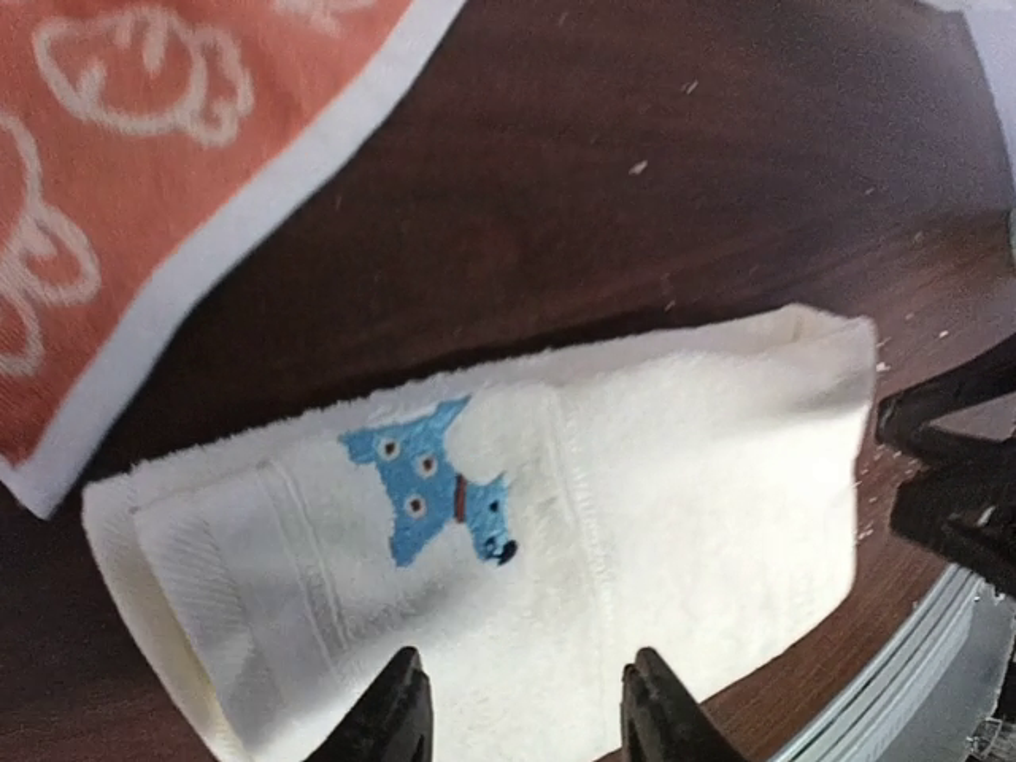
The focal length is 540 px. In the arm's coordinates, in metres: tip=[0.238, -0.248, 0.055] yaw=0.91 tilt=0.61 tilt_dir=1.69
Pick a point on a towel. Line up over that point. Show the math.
Towel: at (531, 519)
Going straight down, the gripper lands at: (470, 615)
Gap right in the picture: about 0.016 m
Gap up in the picture: about 0.023 m
Picture right, in the arm's axes = (cos(yaw), sin(yaw)) = (cos(0.91), sin(0.91)) = (0.614, 0.790)
Picture up, in the arm's axes = (-sin(yaw), cos(yaw)) = (-0.790, 0.614)
Move = gap right * picture right + gap up * picture up = 0.016 * (0.614, 0.790) + 0.023 * (-0.790, 0.614) = (-0.008, 0.027) m
Goal = tip + move = (0.238, -0.248) + (-0.008, 0.027) = (0.230, -0.221) m
Length of the move = sqrt((-0.008)^2 + 0.027^2) = 0.028 m
Lined up to begin with (within 0.02 m)? 0.028 >= 0.02, so no
